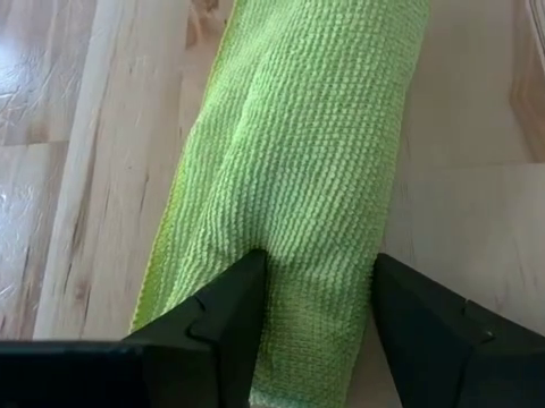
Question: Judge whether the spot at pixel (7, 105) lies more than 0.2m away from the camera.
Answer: No.

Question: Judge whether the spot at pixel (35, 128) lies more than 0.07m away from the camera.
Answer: Yes.

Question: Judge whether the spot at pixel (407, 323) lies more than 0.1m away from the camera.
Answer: No.

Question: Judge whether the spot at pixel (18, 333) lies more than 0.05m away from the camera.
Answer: Yes.

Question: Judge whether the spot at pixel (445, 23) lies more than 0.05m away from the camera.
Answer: Yes.

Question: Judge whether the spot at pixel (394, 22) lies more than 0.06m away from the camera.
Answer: Yes.

